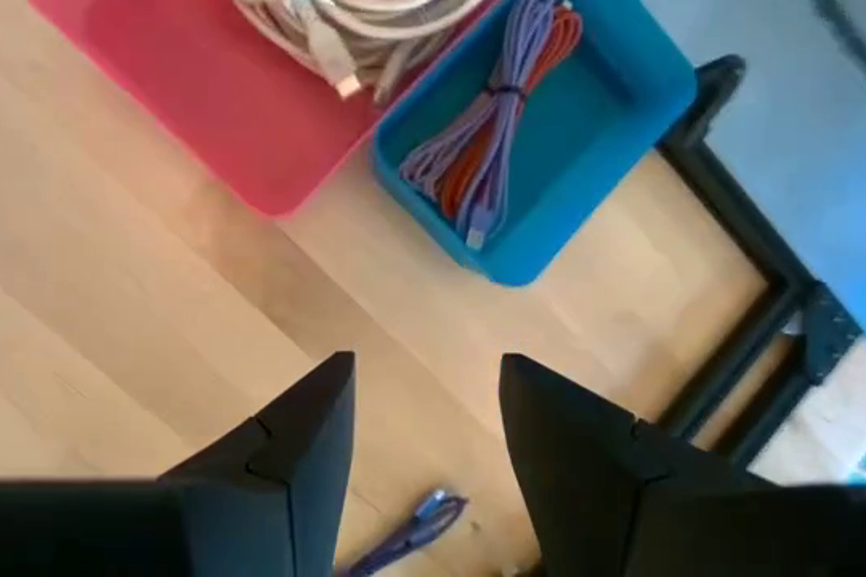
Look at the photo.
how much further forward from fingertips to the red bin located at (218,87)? 0.253 metres
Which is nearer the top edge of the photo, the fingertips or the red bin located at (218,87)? The red bin located at (218,87)
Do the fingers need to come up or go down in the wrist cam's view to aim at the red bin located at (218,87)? Up
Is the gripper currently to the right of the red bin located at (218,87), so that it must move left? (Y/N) Y
